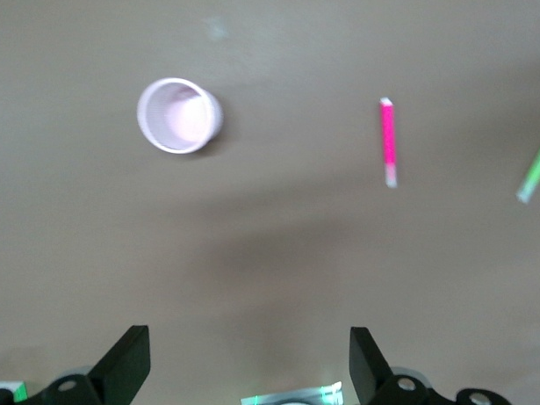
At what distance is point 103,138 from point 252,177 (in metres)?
0.229

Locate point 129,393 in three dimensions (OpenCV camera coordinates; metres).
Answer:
(-0.054, 0.074, 0.130)

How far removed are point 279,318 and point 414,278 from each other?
0.241m

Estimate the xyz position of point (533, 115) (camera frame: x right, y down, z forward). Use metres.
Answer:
(0.395, -0.130, 0.504)

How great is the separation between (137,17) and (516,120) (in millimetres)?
567

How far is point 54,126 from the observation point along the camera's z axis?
499 millimetres

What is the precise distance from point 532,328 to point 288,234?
19.02 inches

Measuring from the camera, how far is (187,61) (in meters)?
0.477

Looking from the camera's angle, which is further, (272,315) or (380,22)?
(272,315)

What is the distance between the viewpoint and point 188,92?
0.475 metres

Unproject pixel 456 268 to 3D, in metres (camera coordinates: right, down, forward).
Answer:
(0.317, 0.112, 0.572)

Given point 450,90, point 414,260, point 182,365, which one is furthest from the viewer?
point 182,365

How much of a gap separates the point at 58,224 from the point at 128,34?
31.1 centimetres

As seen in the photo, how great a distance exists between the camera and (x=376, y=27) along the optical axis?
1.537ft

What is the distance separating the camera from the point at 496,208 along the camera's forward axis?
54.4cm

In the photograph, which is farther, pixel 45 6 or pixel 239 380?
pixel 239 380

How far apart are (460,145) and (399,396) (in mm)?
509

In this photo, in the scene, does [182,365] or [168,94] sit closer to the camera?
[168,94]

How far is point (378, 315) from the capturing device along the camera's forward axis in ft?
1.953

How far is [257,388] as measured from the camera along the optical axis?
63.7 centimetres

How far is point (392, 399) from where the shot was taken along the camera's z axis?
96 millimetres

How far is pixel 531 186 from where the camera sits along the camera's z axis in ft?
1.752

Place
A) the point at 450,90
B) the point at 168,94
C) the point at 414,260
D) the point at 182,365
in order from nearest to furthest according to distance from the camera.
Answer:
the point at 168,94 → the point at 450,90 → the point at 414,260 → the point at 182,365
